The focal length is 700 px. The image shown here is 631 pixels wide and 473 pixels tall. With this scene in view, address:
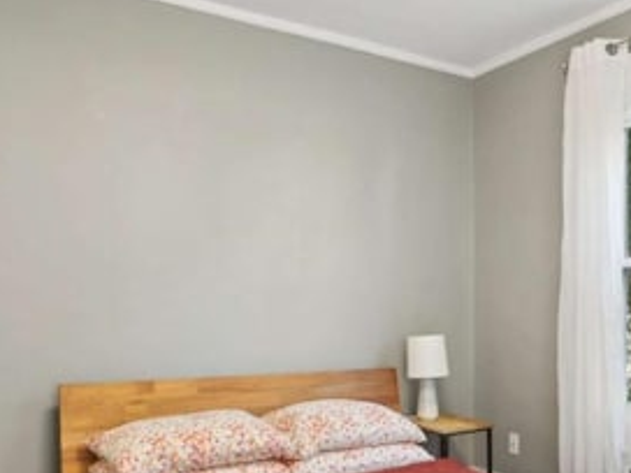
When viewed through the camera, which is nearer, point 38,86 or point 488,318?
point 38,86

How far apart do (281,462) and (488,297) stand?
5.82 ft

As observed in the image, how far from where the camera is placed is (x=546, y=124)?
12.4ft

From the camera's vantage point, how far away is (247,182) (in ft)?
11.9

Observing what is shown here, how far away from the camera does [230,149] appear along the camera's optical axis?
11.9 feet

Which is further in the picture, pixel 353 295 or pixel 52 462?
pixel 353 295

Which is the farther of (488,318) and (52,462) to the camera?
(488,318)

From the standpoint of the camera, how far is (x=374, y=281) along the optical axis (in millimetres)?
3917

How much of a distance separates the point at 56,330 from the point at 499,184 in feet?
8.18

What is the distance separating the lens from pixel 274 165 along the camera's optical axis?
3717 mm

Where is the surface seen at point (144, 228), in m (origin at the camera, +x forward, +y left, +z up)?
(3.39, 0.77, 0.02)

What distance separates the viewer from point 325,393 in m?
3.60

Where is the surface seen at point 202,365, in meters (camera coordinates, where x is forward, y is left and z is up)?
(3.43, 0.53, -0.64)

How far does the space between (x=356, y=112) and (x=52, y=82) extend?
1.52 meters

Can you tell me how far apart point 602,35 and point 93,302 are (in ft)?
9.04

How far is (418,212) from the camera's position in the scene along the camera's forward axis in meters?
4.10

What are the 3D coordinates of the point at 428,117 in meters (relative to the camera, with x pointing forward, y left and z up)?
(4.19, -0.69, 0.70)

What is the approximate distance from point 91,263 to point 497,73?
8.24 feet

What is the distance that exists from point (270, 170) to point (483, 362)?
1.71 m

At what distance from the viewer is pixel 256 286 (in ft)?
11.8

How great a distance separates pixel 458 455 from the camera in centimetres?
407
